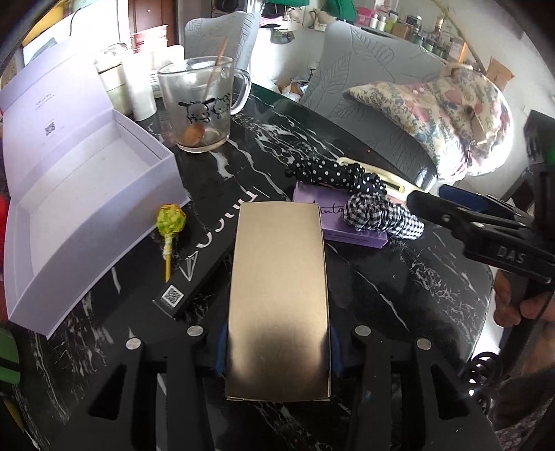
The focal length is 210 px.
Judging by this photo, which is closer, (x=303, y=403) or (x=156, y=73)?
(x=303, y=403)

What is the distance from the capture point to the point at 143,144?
0.186 metres

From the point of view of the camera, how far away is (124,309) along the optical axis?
133 mm

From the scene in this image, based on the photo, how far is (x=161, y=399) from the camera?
0.339 feet

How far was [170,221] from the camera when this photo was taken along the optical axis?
156 mm

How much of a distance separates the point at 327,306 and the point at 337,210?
4.47 inches

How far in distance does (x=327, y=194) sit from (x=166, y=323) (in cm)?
17.7

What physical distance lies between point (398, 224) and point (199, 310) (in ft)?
0.590

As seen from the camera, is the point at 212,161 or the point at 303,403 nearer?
the point at 303,403

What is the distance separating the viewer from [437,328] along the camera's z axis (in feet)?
0.477

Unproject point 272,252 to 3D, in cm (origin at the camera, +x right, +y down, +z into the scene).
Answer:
(-0.2, 0.8, 10.2)

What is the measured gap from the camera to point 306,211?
11.5cm

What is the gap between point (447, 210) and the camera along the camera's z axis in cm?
10.5

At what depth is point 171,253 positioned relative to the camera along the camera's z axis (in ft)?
0.518

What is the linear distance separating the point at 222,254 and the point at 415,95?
1.400 ft

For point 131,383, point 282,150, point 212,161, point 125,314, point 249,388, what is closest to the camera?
point 131,383

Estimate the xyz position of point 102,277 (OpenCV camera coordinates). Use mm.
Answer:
(-159, 38, 143)

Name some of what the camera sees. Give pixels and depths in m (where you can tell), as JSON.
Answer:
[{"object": "long black box", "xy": [205, 257], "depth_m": 0.138}, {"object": "glass mug", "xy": [201, 108]}, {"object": "flat gold box", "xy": [278, 278], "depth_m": 0.096}, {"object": "open lilac gift box", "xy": [80, 194]}, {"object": "black marble table", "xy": [399, 295], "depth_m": 0.163}, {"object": "green lollipop", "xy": [171, 220], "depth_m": 0.156}]
